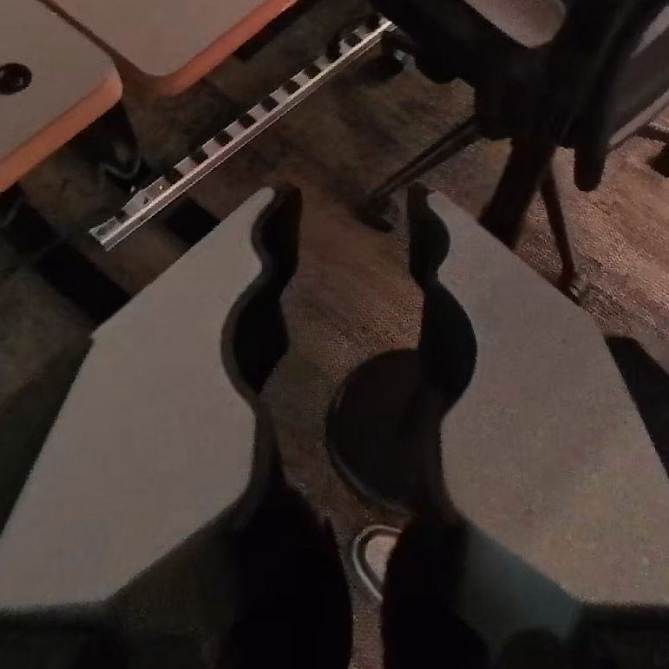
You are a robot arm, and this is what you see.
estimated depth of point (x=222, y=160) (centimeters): 136.8
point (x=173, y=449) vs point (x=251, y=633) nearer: point (x=173, y=449)
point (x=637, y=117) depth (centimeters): 97.7
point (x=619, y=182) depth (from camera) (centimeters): 140.9
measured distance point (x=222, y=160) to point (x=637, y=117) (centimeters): 77.0
